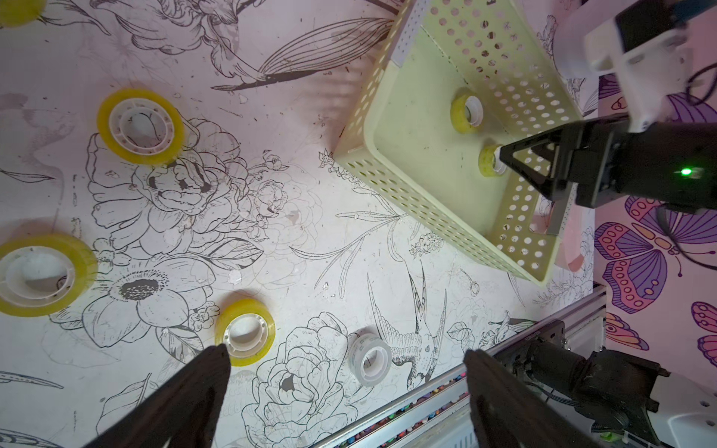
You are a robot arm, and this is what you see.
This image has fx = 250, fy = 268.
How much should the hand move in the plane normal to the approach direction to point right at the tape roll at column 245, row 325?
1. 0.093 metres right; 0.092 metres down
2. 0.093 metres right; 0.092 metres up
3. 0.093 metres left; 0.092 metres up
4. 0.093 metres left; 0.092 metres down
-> 4
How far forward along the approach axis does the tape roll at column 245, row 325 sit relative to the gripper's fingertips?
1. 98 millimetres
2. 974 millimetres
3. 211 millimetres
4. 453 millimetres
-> 1
